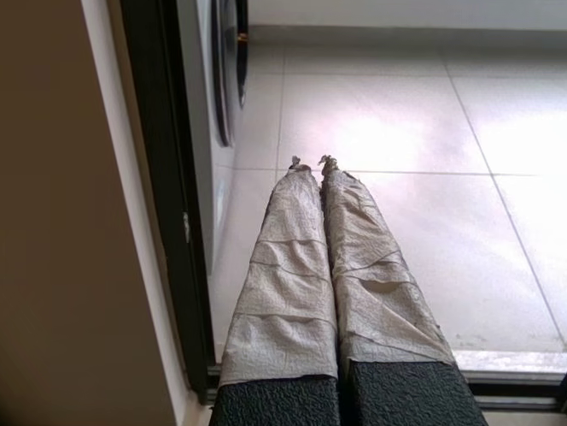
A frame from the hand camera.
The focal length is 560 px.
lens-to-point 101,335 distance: 0.63 metres.
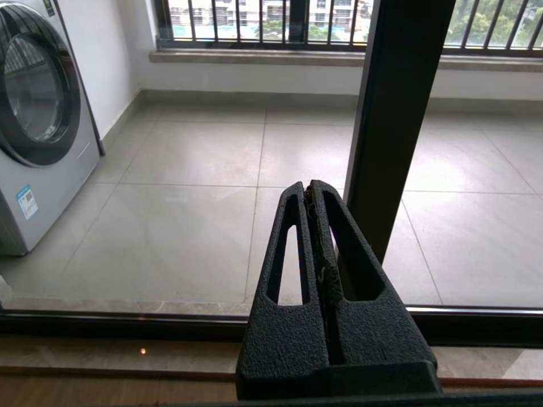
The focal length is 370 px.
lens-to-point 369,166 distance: 0.63 metres.
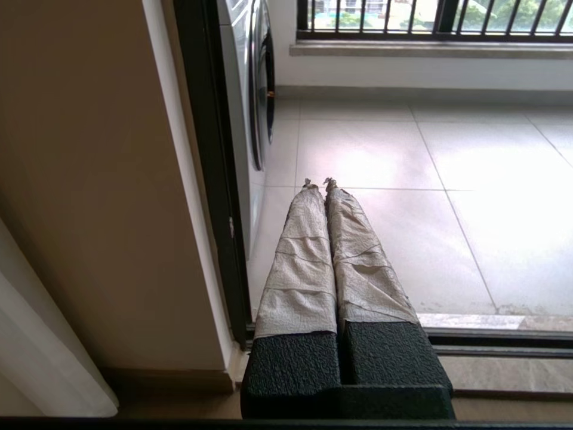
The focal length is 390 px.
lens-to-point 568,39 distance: 1.97 metres.
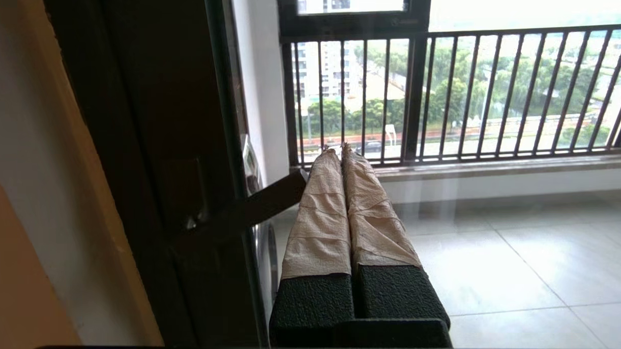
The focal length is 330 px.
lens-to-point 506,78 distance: 1.85 metres.
